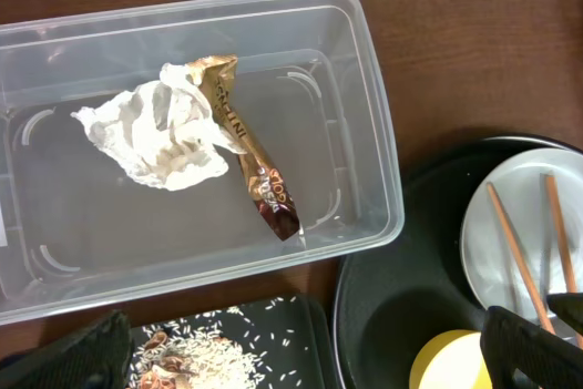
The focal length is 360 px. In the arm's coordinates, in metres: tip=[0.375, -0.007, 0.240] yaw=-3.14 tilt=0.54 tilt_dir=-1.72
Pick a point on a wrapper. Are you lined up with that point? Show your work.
Wrapper: at (212, 70)
Going straight down, the gripper lands at: (289, 267)
Offset right in the picture ~ -0.064 m
Offset up in the picture ~ 0.154 m
Picture right, in the arm's axes = (cos(yaw), sin(yaw)) = (cos(-3.14), sin(-3.14)) = (-1.000, -0.002)
Picture up, in the arm's axes = (-sin(yaw), cos(yaw)) = (0.002, -1.000)
Move = offset right * picture right + offset up * picture up = -0.064 * (-1.000, -0.002) + 0.154 * (0.002, -1.000) = (0.064, -0.154) m
Target = tip + move = (0.375, -0.007) + (0.064, -0.154) = (0.439, -0.161) m
Distance to move = sqrt(0.064**2 + (-0.154)**2) = 0.167 m
Lined up (within 0.02 m)? 0.167 >= 0.02, so no
